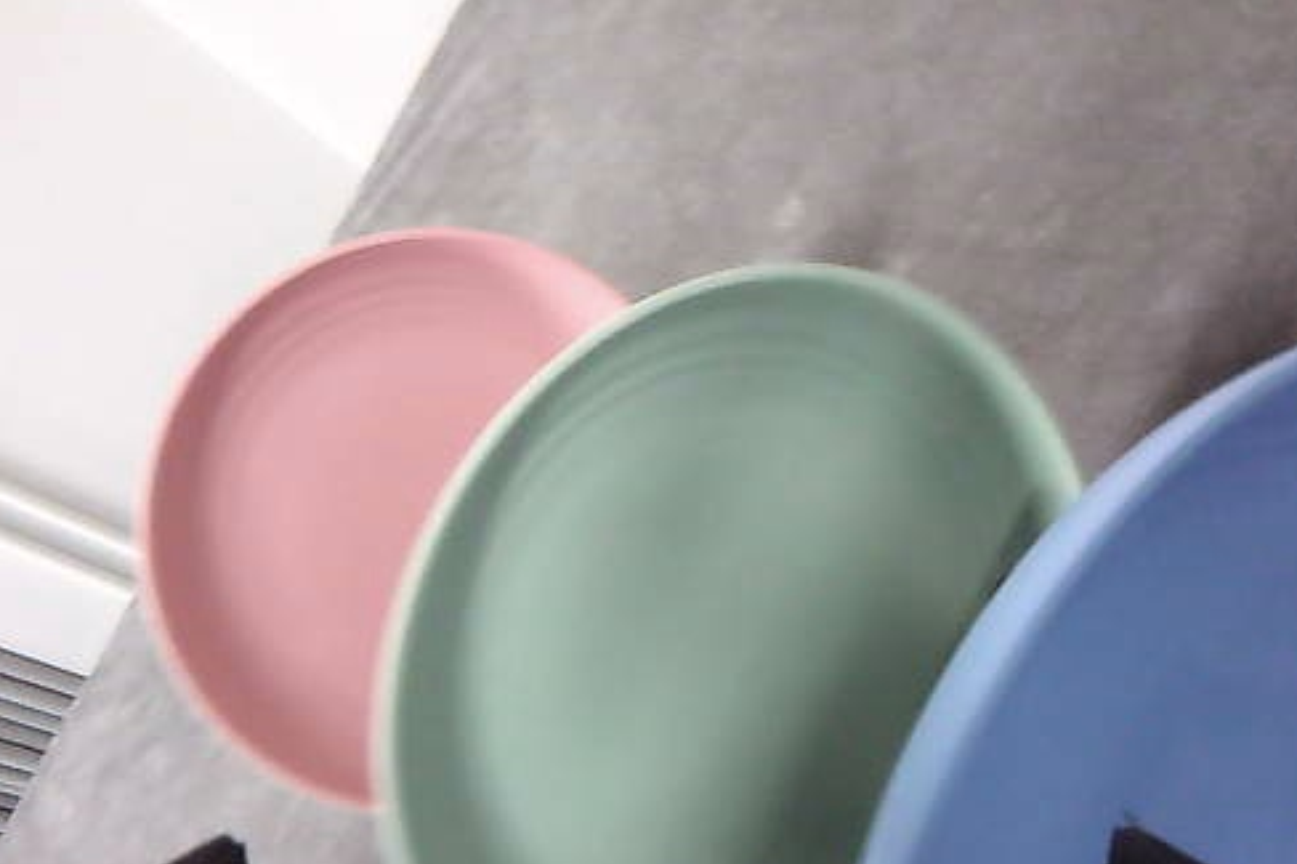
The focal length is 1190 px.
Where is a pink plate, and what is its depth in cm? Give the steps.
Location: (317, 429)
Edges: (213, 721), (461, 230)
Size in the image = sqrt((461 - 213)^2 + (721 - 230)^2) = 550 px
True size ≈ 17.9 cm
Distance = focal length * true size / size in the image = 1190 * 17.9 / 550 = 38.7 cm
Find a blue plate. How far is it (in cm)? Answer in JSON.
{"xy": [1245, 660], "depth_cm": 19.4}
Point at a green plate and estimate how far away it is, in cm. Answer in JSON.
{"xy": [700, 575], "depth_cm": 29.3}
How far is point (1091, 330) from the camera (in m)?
0.400
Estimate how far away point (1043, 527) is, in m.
0.314
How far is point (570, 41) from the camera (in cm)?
72.2
